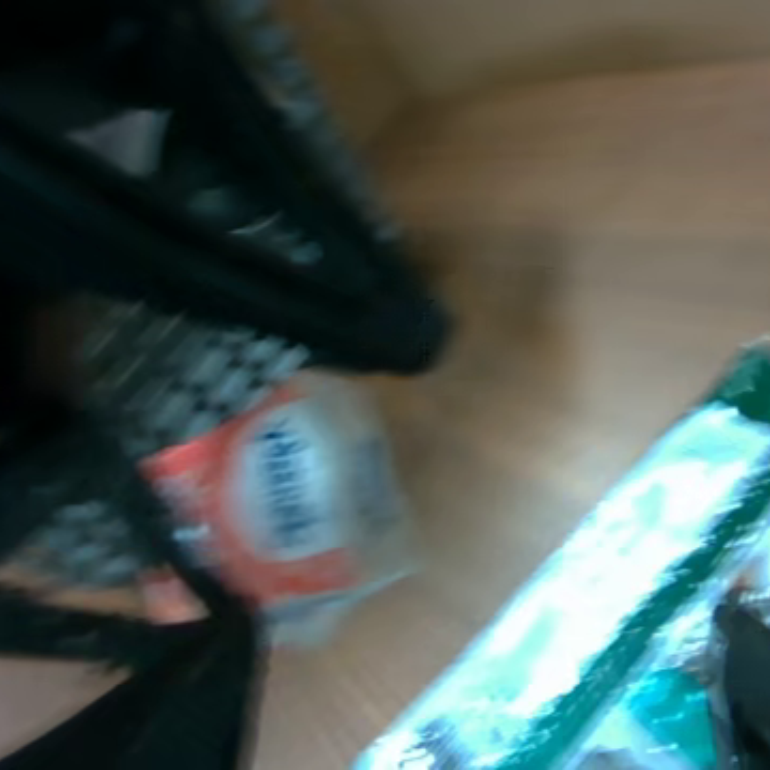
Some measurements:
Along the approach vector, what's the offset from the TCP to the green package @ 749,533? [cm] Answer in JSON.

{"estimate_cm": 16.1}

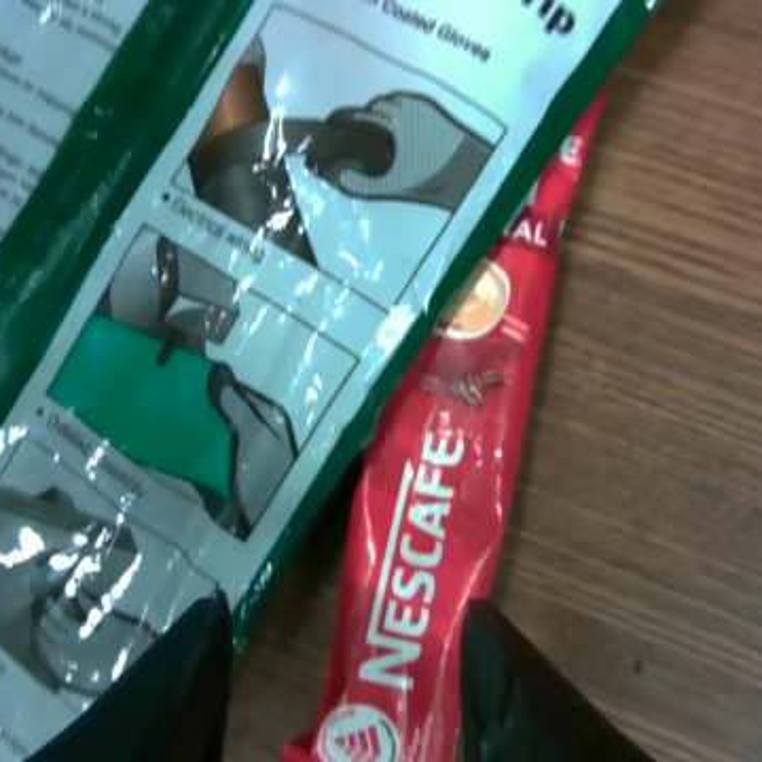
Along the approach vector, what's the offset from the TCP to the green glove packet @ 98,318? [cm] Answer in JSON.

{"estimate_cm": 5.3}

